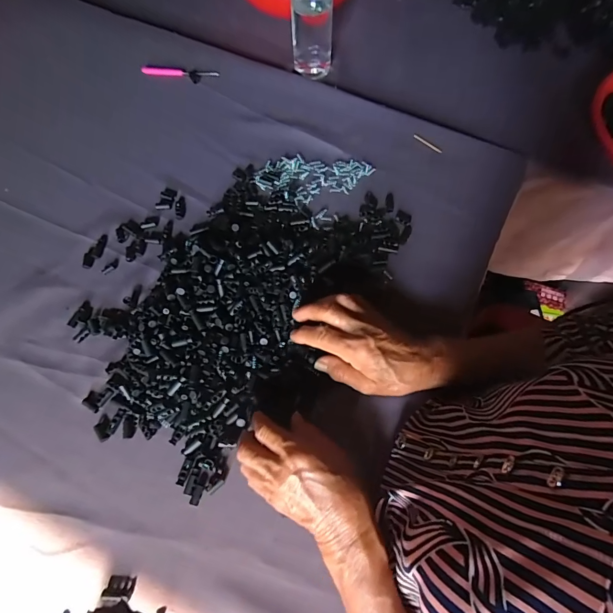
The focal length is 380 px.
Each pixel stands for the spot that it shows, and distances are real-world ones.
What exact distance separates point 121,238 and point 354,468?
1.237 ft

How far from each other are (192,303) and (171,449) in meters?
0.148

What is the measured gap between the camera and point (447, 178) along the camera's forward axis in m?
0.501

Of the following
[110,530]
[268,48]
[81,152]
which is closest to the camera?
[110,530]

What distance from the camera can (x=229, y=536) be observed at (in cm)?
34.9

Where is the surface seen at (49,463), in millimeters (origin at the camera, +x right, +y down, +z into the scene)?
(-253, 154, 373)

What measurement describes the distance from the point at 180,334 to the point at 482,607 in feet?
1.074

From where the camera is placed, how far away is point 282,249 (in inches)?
17.64

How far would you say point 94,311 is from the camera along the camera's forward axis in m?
0.432

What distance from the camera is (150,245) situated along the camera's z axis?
46.3 cm

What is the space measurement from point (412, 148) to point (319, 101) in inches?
6.02

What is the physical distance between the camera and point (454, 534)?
22.3 cm

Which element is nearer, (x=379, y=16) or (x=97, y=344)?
(x=97, y=344)

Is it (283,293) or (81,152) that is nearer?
(283,293)

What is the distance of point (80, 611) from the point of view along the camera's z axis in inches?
12.88

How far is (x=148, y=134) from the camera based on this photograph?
527 mm

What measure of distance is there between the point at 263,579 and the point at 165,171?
483 mm

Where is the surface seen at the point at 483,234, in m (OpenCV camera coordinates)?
(0.222, -0.091, 0.475)

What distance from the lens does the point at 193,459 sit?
369 mm

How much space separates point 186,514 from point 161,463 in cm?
5.3

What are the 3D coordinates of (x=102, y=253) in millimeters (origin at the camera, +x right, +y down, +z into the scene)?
(-248, -64, 460)

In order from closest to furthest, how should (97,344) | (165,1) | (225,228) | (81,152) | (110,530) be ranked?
(110,530) → (97,344) → (225,228) → (81,152) → (165,1)

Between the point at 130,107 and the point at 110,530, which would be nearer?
the point at 110,530
